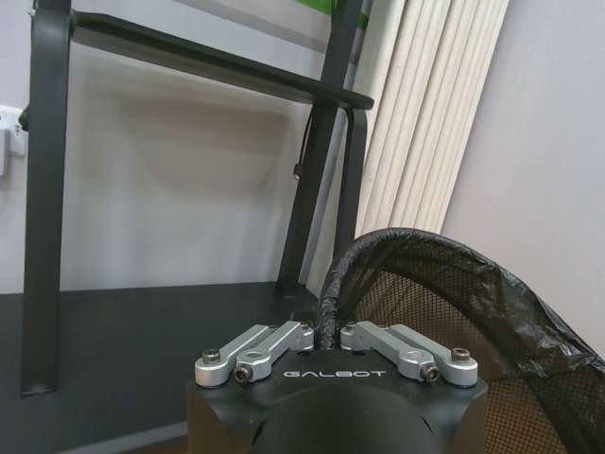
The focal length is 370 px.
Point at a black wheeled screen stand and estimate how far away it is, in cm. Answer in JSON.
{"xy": [58, 24], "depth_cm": 46.9}
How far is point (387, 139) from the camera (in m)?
0.907
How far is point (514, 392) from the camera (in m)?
0.283
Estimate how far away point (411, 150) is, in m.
0.969
